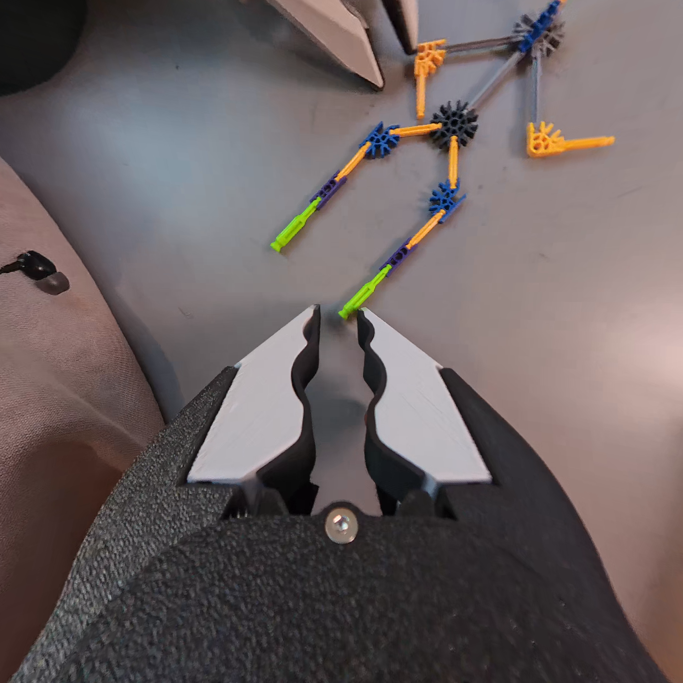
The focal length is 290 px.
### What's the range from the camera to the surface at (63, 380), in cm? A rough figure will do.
I'd estimate 13cm.

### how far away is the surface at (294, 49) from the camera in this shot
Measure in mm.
It's roughly 158mm from the lens.

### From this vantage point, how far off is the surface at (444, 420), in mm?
77mm from the camera.

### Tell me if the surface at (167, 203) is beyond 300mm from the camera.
no

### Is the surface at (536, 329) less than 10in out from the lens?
yes

